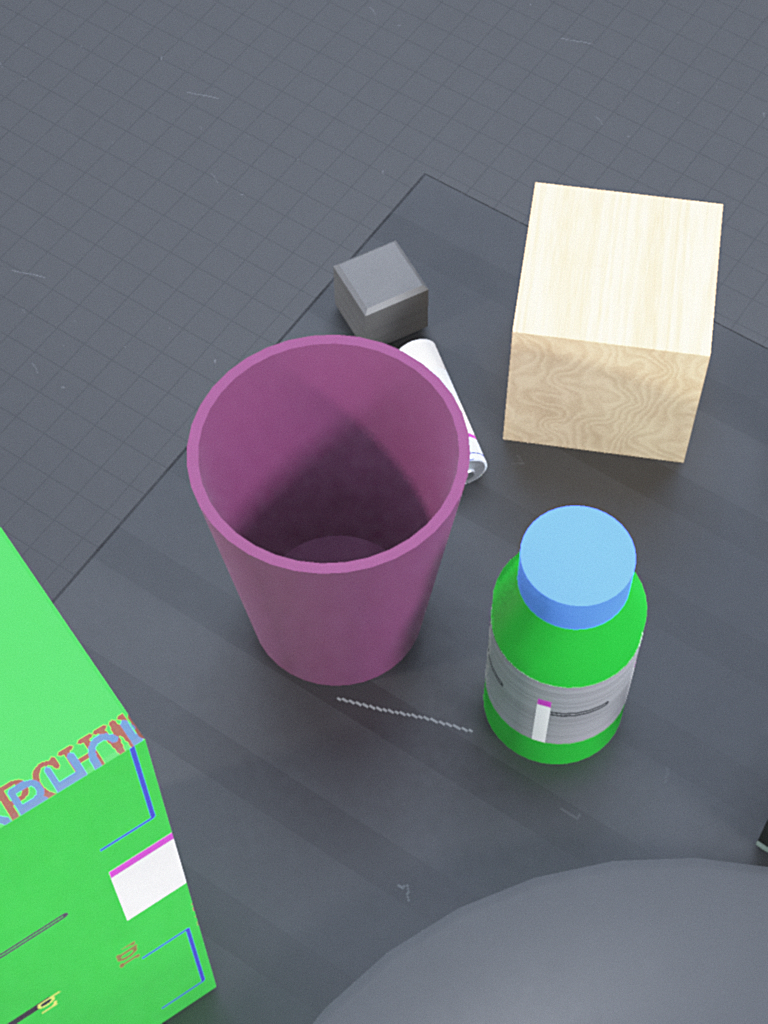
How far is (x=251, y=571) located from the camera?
490 millimetres

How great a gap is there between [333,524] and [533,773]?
10.0 cm

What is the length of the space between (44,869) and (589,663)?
6.64 inches

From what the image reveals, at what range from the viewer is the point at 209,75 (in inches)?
67.23

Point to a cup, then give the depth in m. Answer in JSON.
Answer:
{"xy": [331, 494], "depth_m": 0.564}

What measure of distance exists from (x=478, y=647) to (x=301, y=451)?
0.269ft

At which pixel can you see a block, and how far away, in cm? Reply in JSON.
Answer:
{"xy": [613, 321], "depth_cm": 55.5}

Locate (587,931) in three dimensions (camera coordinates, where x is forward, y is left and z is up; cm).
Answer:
(49.9, -5.5, -11.4)

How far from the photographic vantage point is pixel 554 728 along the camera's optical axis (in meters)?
0.523

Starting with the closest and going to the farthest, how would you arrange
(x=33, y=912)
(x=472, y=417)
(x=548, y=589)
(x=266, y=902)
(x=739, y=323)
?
(x=33, y=912)
(x=548, y=589)
(x=266, y=902)
(x=472, y=417)
(x=739, y=323)

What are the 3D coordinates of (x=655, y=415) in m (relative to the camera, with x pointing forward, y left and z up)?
(0.578, -0.085, 0.030)

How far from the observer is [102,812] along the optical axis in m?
0.379

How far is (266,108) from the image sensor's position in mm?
1686

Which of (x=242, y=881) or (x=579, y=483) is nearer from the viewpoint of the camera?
(x=242, y=881)

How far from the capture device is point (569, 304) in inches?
21.96

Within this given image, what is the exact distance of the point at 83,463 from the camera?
1.490m

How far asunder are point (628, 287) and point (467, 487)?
0.275ft

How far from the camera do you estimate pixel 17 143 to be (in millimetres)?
1666

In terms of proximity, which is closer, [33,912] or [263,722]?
[33,912]
